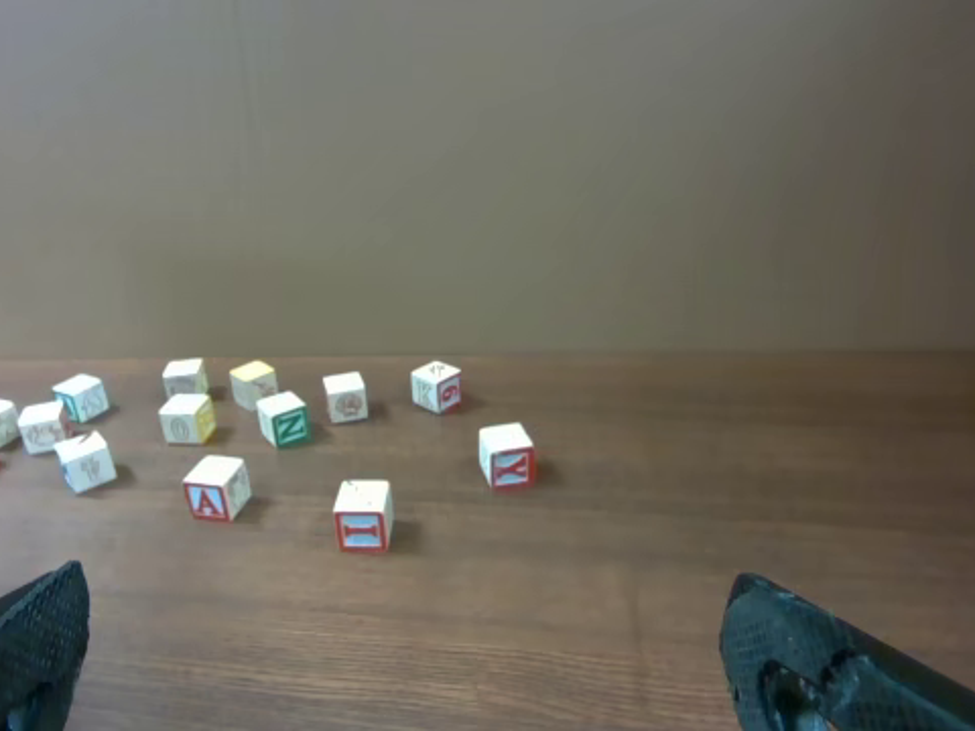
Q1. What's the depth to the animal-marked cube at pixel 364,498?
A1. Approximately 15.1 in.

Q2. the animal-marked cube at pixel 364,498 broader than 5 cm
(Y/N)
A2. N

